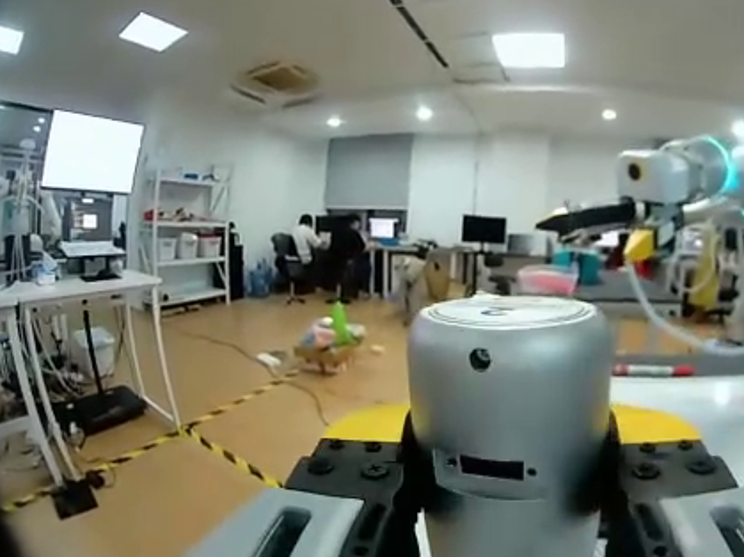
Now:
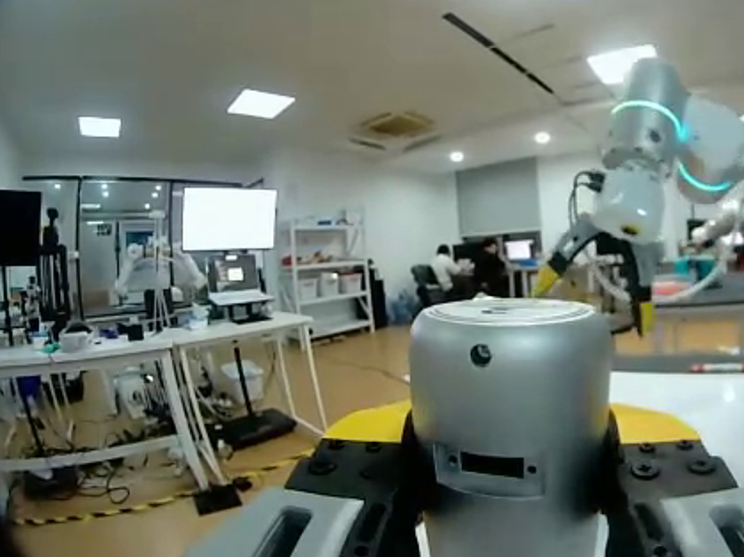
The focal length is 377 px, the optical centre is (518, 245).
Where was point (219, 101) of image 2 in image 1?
[111, 24]
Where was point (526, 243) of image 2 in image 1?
[390, 222]
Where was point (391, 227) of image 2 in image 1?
[257, 190]
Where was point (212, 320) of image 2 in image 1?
[62, 274]
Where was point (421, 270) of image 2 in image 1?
[282, 239]
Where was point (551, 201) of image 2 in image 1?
[421, 181]
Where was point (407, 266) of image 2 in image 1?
[268, 234]
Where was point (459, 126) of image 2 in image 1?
[343, 89]
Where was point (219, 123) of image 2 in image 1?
[105, 48]
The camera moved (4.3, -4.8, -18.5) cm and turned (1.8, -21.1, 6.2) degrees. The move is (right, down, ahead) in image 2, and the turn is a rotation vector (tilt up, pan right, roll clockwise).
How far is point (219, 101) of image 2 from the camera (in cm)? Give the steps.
Same point in image 1: (111, 24)
Lens distortion: too large to triangulate
Estimated depth ≈ 258.8 cm
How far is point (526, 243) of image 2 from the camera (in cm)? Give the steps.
Same point in image 1: (390, 222)
Lens distortion: small
With the camera's turn undone = (390, 222) rotated by (-1.8, 21.1, -6.2) degrees = (532, 241)
Parallax in x = 532 − 526 = 6 px, too small to triangulate
Estimated depth ≈ 575.2 cm
